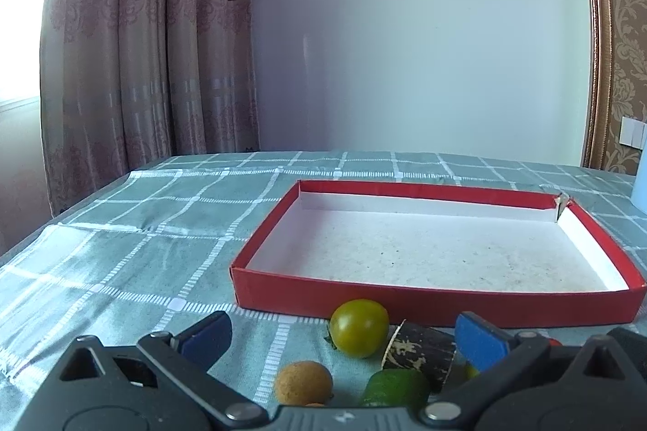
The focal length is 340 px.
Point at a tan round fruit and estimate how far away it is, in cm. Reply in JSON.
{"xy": [304, 383], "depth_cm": 15.1}
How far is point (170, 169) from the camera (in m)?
0.532
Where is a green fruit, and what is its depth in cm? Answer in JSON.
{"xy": [395, 388], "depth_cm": 14.0}
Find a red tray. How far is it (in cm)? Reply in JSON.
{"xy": [445, 305], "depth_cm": 20.3}
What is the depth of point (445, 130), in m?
1.106
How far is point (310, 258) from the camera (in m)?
0.292
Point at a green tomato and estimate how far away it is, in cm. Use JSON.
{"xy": [359, 328], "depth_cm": 18.3}
